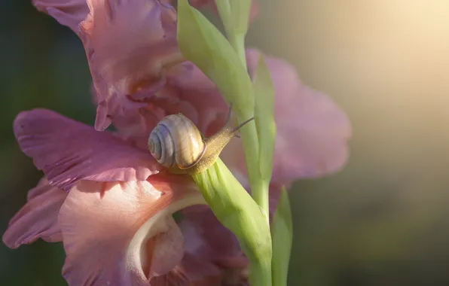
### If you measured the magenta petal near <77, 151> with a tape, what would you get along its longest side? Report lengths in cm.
4.8 centimetres.

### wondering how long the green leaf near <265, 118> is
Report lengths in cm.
4.5 centimetres.

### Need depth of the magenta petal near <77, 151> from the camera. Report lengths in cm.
25.4 centimetres.

